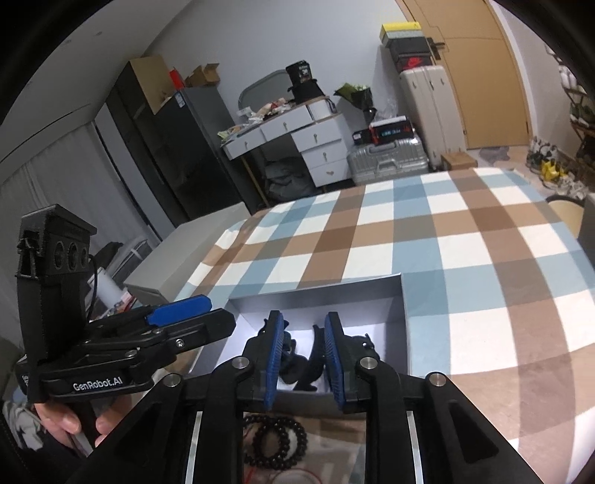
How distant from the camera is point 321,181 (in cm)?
164.9

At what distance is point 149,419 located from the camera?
0.05 meters

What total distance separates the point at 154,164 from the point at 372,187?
8.376 ft

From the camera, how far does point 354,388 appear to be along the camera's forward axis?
68mm

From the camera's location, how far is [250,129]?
4.982 ft

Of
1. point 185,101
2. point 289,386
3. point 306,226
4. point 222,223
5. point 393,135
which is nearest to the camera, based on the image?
point 289,386

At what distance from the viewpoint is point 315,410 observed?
0.15m

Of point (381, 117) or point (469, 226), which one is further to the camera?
point (381, 117)

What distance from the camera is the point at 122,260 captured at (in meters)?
1.32

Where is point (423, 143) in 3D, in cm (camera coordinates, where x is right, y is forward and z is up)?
(77.2, 120.0, 74.4)

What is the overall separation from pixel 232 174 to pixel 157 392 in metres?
2.04

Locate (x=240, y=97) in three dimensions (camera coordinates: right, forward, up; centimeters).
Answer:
(-58.8, 167.5, 148.4)

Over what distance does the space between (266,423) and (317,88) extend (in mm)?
1729

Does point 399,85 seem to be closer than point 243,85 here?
Yes

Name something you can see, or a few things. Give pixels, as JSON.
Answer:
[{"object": "black bead bracelet", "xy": [275, 443]}]

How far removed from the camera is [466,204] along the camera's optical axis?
0.29m

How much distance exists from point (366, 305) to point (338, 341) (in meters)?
0.11

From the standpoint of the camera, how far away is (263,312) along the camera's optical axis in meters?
0.24
